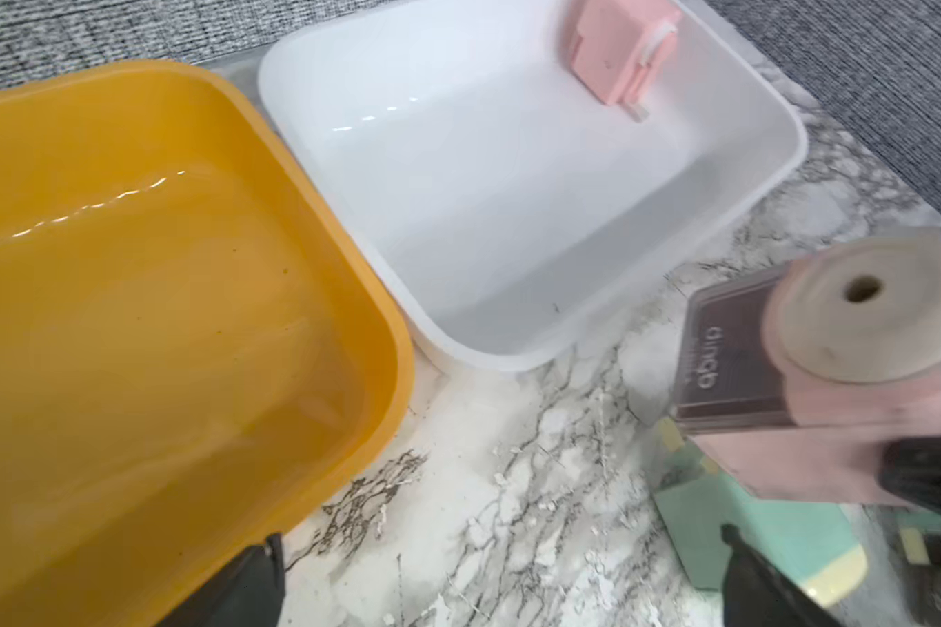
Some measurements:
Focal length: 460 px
The lateral correction needed for the small boxy pink plastic sharpener is to the right.
In the gripper's frame, the small boxy pink plastic sharpener sits relative to its pointing line, up or down, at 10 cm up.
Depth-wise, along the approach, the yellow tray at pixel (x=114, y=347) lies in front of the fingers by 15 cm.
As far as I can tell, the small boxy pink plastic sharpener is 36 cm from the camera.
The lateral move that lines the hand up with the yellow tray is 20 cm to the left.
